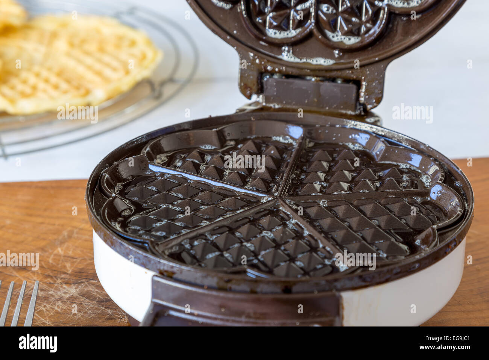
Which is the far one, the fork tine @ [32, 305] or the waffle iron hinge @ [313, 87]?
The waffle iron hinge.
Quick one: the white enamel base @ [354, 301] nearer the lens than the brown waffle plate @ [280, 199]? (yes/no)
Yes.
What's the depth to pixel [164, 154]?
483 mm.
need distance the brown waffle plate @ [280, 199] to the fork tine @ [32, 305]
139 mm.
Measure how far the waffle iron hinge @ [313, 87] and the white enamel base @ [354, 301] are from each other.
179 mm.
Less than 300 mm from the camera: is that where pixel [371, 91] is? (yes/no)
No.
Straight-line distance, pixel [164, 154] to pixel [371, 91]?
128 mm.
